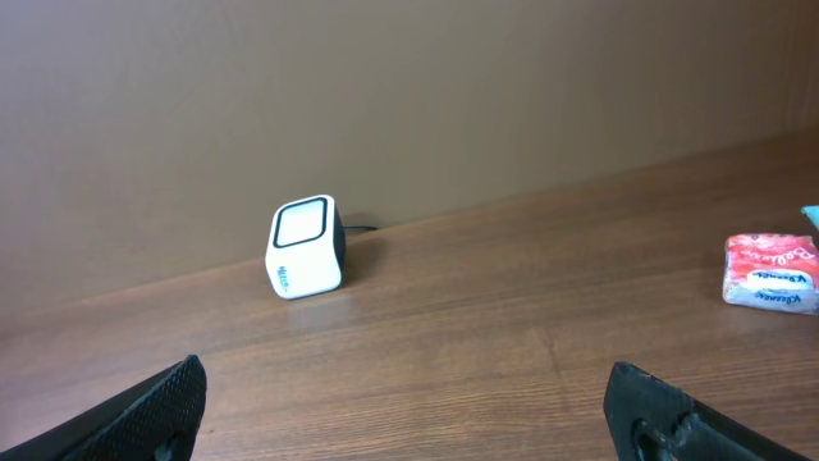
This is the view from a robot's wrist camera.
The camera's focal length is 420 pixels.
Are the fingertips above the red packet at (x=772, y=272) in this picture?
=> no
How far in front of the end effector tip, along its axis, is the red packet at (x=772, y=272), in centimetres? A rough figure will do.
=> 21
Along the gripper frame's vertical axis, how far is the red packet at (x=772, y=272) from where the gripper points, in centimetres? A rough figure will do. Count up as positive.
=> -9
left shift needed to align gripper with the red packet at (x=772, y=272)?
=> no
